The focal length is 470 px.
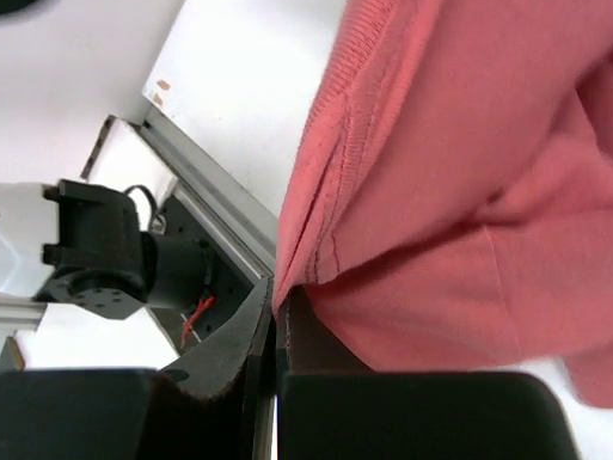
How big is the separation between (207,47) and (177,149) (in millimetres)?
115

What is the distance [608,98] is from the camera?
0.213 m

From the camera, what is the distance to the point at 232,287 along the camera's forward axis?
0.395 m

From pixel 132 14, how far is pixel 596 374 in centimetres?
57.0

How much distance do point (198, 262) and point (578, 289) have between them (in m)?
0.292

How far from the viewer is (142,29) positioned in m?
0.562

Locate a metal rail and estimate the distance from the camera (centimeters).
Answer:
(212, 192), 45.7 centimeters

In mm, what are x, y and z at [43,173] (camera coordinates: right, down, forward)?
(-336, -72, 593)

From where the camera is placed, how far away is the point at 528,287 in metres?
0.203

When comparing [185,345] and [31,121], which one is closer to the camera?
[185,345]

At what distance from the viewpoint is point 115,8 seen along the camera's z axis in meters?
0.533

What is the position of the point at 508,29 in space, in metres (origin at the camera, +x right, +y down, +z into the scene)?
(0.069, -0.069, 0.161)

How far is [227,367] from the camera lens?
0.080 m

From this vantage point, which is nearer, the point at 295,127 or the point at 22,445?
the point at 22,445

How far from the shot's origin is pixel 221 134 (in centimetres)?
45.8

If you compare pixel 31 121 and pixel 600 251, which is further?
pixel 31 121

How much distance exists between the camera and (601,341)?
0.666ft

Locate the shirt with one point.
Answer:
(486, 151)
